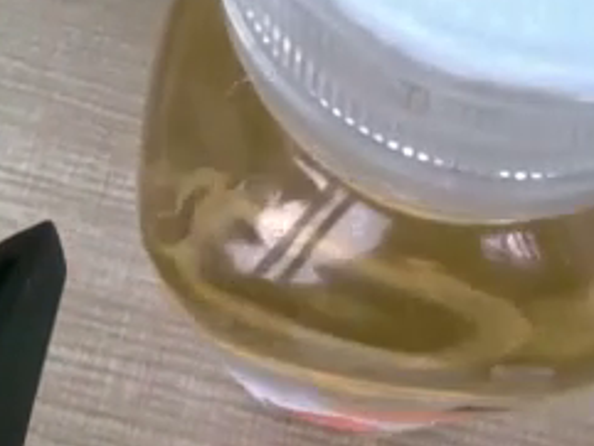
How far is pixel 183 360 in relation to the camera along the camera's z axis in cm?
20.2

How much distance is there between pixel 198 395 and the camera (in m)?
0.200

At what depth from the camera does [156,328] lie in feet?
0.666

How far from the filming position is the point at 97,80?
0.220 m

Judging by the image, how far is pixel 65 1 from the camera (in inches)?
8.91

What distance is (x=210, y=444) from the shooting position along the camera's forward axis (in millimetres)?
196

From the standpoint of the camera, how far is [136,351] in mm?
202

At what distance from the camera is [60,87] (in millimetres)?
219

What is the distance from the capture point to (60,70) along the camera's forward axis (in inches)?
8.68
